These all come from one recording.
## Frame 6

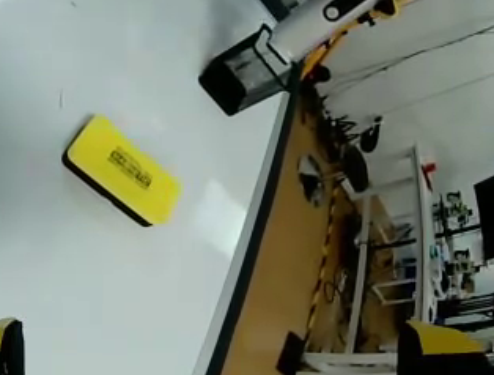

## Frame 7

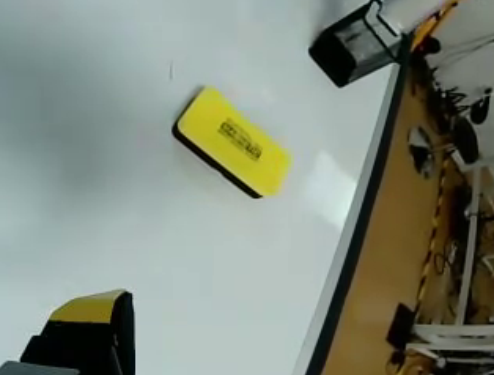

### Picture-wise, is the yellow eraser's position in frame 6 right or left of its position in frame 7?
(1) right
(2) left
2

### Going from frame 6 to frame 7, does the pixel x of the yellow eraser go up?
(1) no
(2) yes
2

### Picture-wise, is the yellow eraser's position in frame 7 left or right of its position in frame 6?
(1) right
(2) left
1

